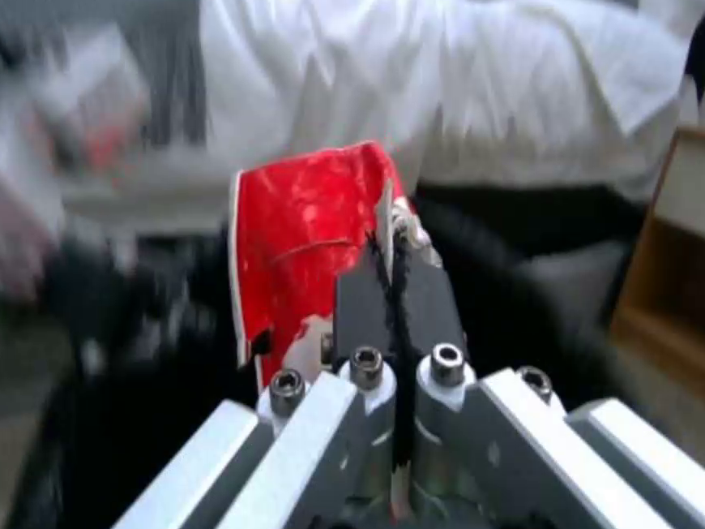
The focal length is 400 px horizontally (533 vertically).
What is the distance between point (192,205) and point (662,285), measured point to point? [cm]
Answer:
121.0 cm
What is the distance between point (331,119) and point (215,45), measured point to point? [cm]
Answer:
16.2 cm
What is the distance between point (651,10) and point (354,43), measured point to point? [cm]
Answer:
95.3 cm
